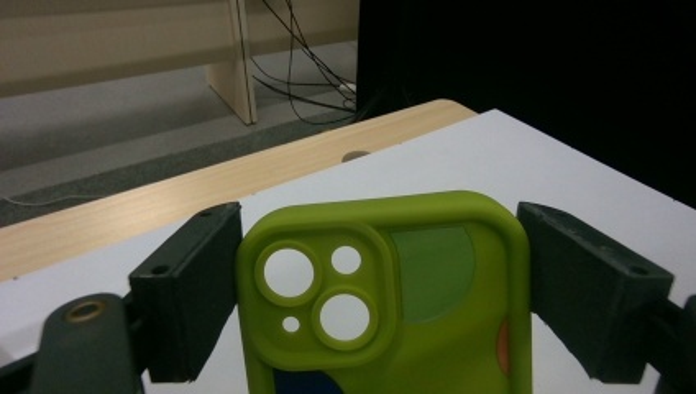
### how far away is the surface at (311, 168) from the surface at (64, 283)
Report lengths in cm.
around 26.4 cm

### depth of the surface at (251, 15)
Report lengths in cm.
around 146.8 cm

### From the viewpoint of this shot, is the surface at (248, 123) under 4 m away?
yes

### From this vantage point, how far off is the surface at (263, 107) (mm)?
around 1896 mm

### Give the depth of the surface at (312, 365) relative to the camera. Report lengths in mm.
around 79 mm

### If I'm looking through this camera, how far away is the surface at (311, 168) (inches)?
around 17.5 in

